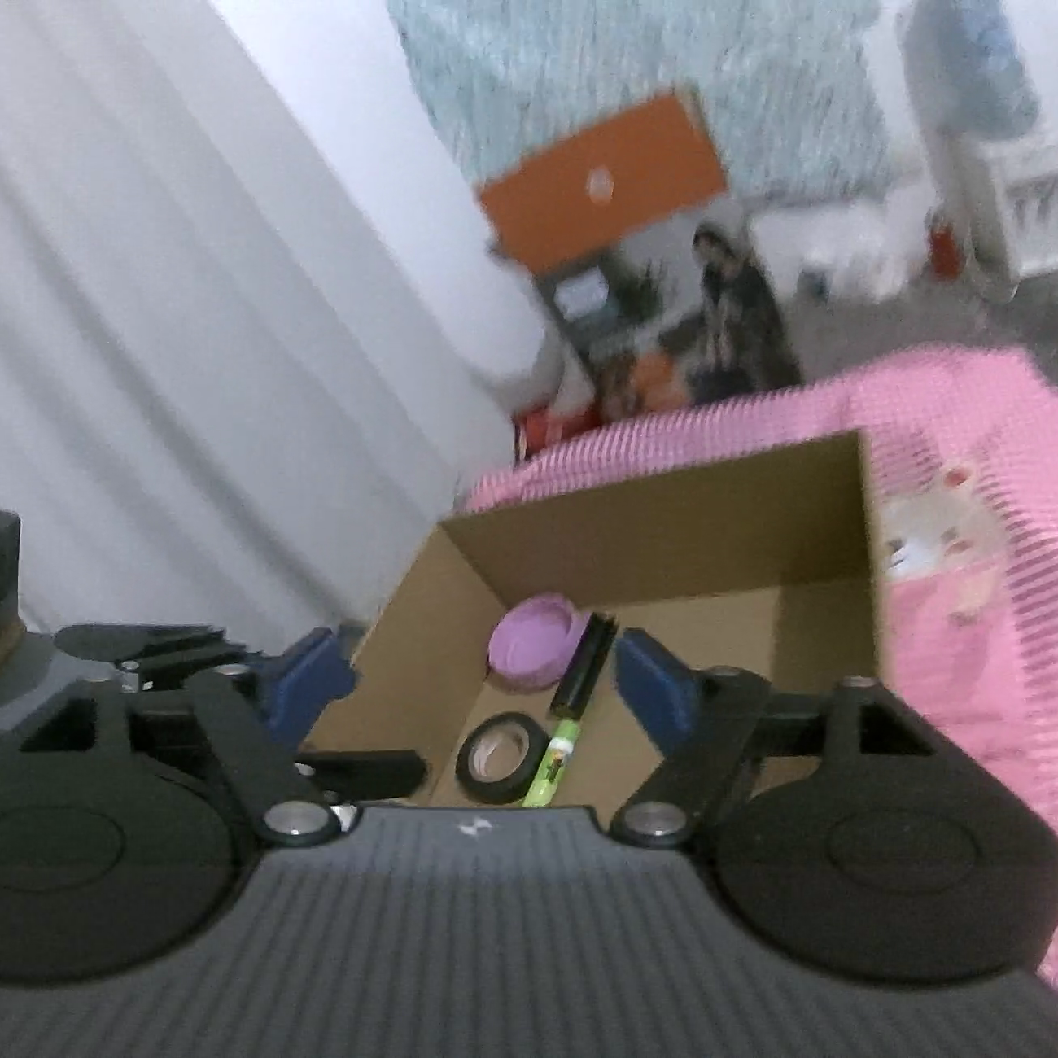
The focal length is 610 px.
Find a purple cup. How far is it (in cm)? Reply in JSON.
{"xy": [537, 637], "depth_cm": 46.6}
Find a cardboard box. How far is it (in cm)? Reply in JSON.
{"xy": [745, 563], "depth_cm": 38.0}
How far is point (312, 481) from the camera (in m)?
1.427
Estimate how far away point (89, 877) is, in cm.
3.9
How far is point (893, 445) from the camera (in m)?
0.397
